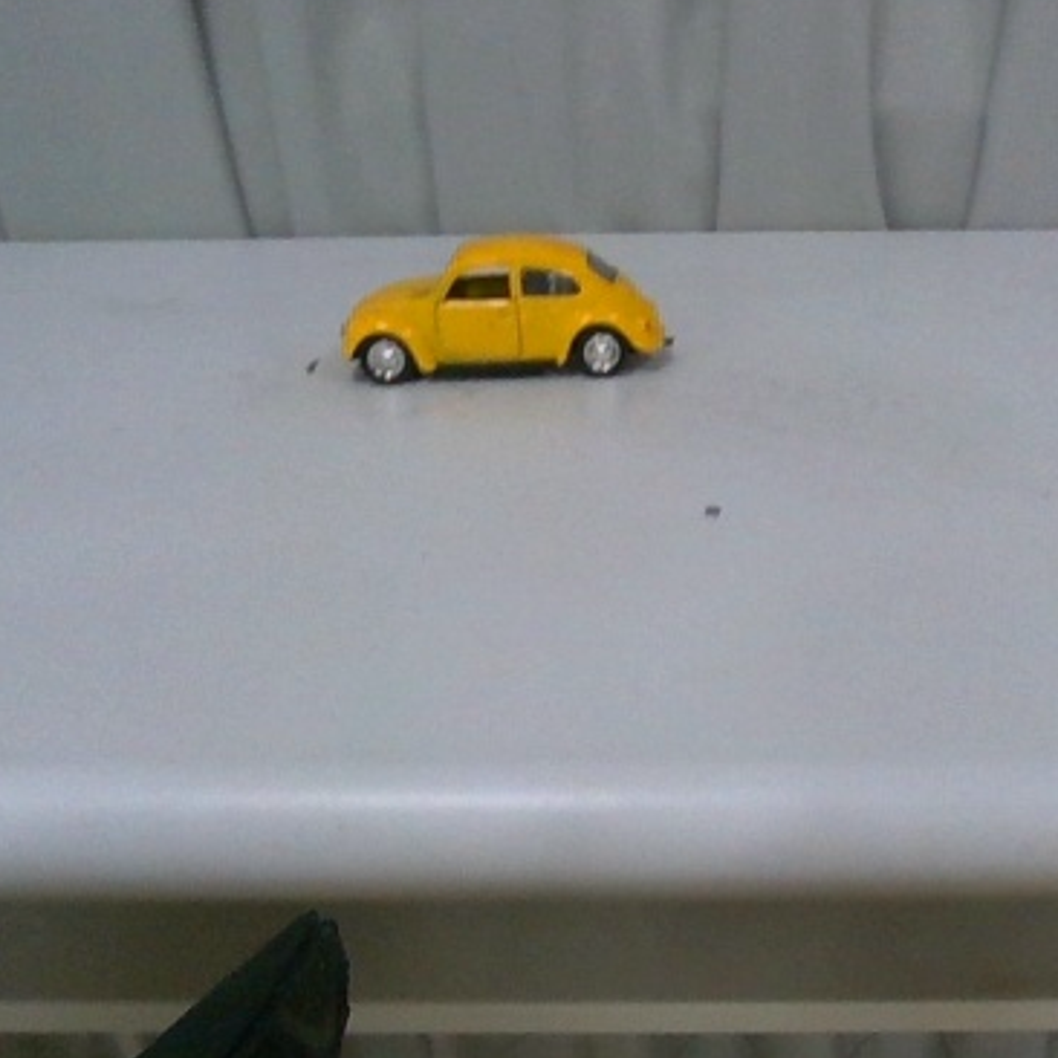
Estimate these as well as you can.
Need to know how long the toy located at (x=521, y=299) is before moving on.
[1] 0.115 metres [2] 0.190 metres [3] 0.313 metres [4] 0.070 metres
[1] 0.115 metres

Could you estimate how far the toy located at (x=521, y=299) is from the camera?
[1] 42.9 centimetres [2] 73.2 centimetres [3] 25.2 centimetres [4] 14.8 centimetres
[1] 42.9 centimetres

